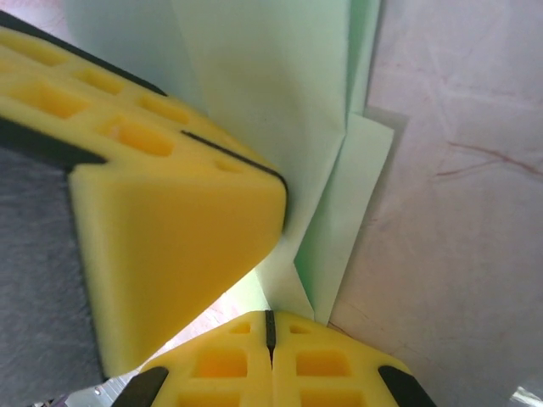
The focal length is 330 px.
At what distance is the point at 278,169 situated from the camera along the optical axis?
0.222ft

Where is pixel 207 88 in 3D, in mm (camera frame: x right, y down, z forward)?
(-13, -25, 73)

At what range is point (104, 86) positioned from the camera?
6.4 cm

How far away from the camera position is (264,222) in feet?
0.199

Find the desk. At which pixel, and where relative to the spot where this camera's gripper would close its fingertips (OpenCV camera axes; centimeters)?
[458, 213], offset (2.8, -3.4, -4.2)

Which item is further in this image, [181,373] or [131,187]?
[181,373]

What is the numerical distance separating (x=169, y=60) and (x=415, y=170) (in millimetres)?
59

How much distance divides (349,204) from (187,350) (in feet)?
0.147

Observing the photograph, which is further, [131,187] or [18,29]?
[18,29]

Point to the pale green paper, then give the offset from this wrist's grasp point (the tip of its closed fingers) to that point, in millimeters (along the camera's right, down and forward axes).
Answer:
(348, 204), offset (14, -35, -30)

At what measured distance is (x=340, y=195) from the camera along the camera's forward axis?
63mm

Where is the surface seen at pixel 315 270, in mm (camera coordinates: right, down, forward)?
(11, 15, 75)

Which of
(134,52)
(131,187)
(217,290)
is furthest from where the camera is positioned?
(134,52)

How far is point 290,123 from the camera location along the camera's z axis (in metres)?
0.062

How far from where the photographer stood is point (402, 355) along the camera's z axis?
2.73 inches

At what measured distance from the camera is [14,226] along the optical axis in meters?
0.035

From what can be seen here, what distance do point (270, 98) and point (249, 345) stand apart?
0.051m

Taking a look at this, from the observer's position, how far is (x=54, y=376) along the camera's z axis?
4.6 centimetres
